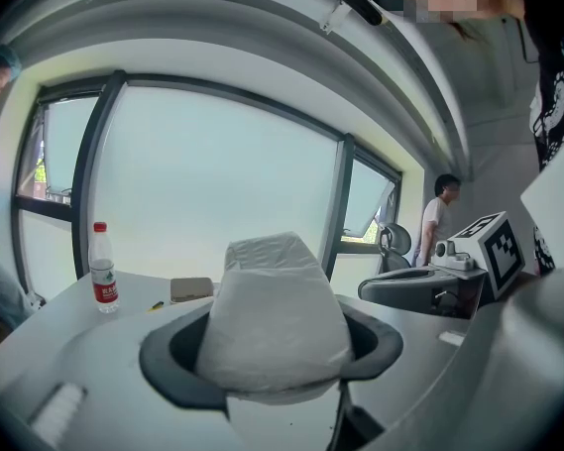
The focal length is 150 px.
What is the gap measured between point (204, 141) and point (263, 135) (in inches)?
14.54

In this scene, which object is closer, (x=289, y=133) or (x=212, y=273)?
(x=212, y=273)

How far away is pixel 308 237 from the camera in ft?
3.647

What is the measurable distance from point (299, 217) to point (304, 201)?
0.395 ft

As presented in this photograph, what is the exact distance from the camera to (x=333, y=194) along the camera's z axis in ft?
3.651

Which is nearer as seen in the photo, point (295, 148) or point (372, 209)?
point (295, 148)

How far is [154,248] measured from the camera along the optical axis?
2.304 feet

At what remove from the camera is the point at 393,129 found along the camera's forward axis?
873 millimetres

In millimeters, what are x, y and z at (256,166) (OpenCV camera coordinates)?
(-160, -374, 889)

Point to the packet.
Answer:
(274, 309)

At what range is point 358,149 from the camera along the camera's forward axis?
108.8cm

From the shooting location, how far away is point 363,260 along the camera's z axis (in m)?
1.401

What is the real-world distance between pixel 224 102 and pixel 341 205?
106.9 cm

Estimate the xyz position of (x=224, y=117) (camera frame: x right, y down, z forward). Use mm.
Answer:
(-351, -671, 765)

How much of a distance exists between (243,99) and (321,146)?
65.4 centimetres

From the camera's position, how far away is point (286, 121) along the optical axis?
0.927 meters

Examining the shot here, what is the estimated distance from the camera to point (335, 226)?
106.3 cm

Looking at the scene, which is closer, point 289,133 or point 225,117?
point 225,117
